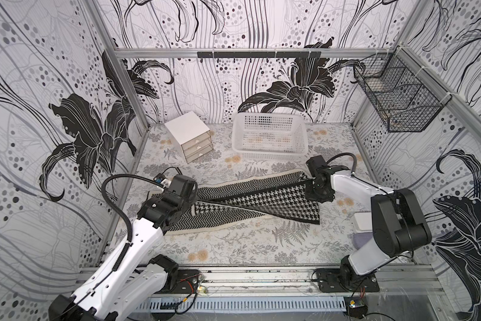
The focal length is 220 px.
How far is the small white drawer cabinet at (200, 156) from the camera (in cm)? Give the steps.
Actual size ≈ 14.9 cm
Edge pixels: (187, 163), (213, 149)
Size in the image = √((213 − 187)² + (163 − 149)²) = 30 px
Distance from the camera = focal length × actual size ÷ size in the image = 220 × 14.9 ÷ 30 = 109.3 cm
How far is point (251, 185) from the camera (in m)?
0.985
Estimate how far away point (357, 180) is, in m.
0.586
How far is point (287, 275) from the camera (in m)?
0.764
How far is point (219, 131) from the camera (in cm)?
120.3
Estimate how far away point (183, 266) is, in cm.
79.3
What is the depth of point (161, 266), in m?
0.644
